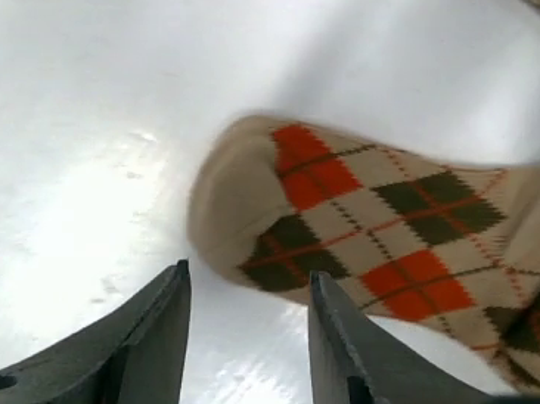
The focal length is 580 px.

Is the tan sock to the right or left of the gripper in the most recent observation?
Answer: right
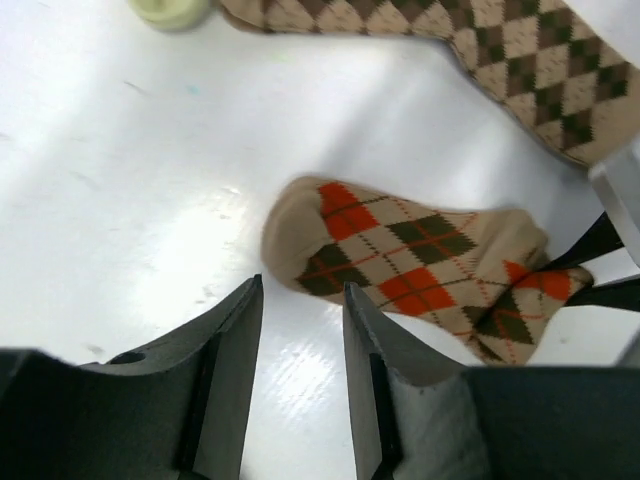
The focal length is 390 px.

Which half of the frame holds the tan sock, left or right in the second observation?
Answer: right
